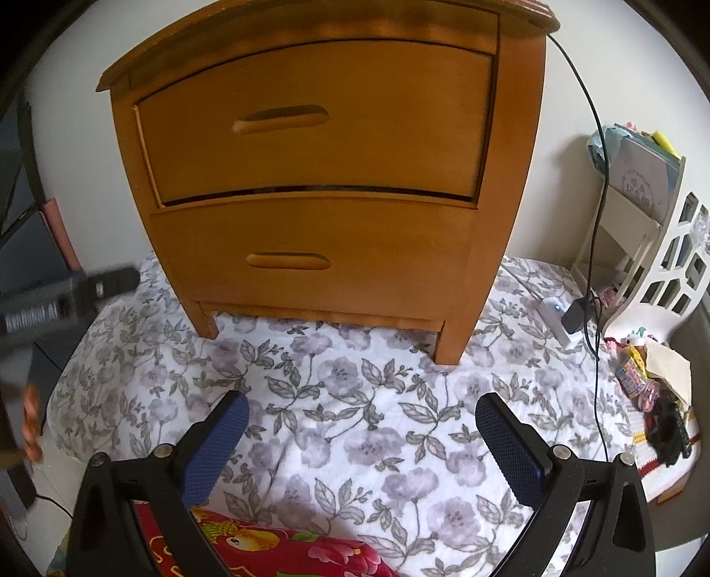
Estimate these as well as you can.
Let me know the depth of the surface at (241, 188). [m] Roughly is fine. Roughly 0.26 meters.
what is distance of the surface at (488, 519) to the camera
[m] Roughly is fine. Roughly 0.25 meters from the viewpoint.
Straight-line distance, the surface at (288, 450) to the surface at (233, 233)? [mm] About 286 millimeters apart.
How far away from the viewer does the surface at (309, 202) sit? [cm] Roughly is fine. It's roughly 25 centimeters from the lens.
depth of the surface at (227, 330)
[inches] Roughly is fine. Depth: 18 inches.
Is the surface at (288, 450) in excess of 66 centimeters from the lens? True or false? False.
